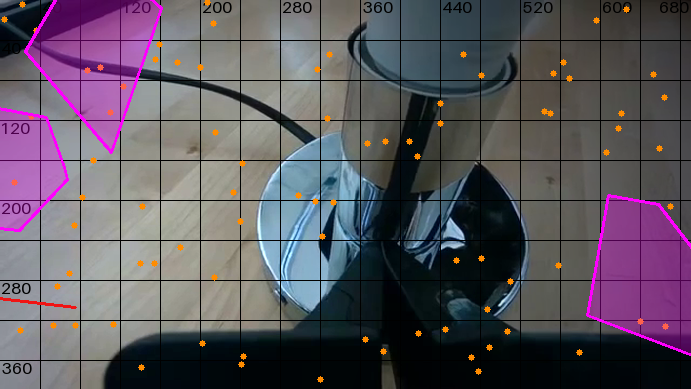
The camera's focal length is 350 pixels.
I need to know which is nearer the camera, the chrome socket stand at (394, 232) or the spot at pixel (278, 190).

the chrome socket stand at (394, 232)

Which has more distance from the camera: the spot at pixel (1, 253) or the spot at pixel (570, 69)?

the spot at pixel (570, 69)

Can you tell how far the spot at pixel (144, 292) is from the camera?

approx. 5.9 in

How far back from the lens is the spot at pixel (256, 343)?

approx. 1.4 in

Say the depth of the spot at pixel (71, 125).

approx. 8.3 in

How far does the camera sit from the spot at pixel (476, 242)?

approx. 5.7 in

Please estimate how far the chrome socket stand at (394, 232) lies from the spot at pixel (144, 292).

approx. 4.5 in

